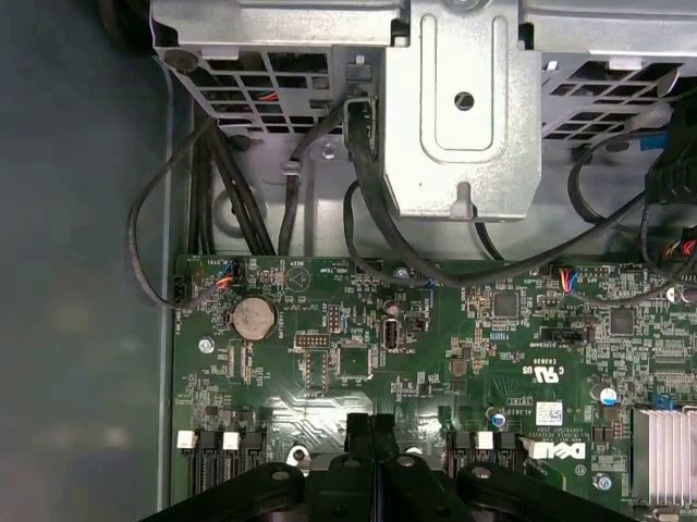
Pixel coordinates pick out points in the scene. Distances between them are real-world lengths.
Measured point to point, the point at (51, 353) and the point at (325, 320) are 115 millimetres apart.
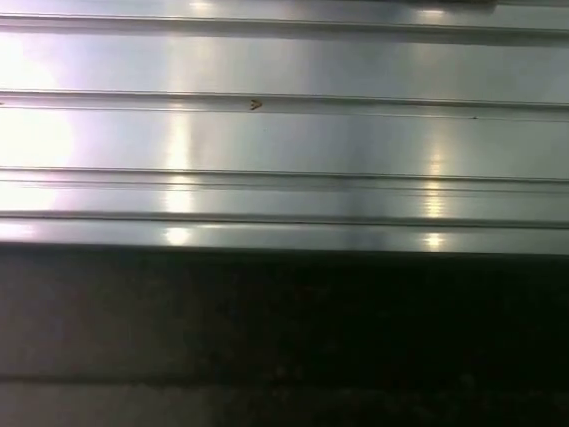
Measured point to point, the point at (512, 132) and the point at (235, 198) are 150 millimetres apart.
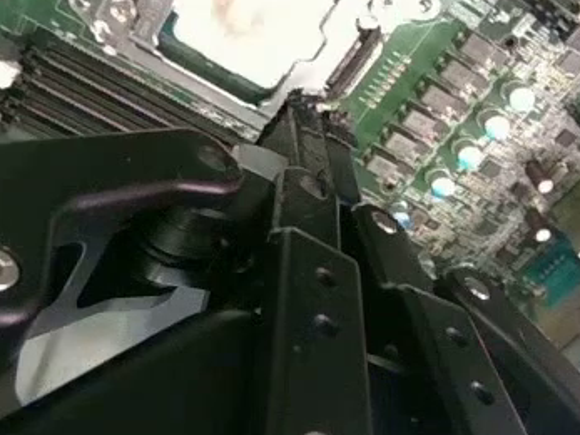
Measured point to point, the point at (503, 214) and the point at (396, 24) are 90 millimetres apart.
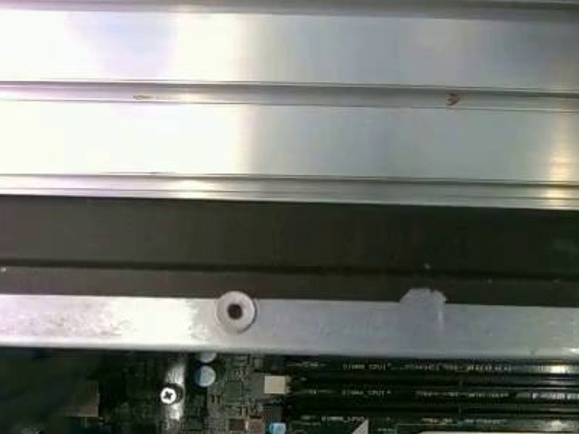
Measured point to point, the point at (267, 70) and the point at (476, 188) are 105 millimetres apart.
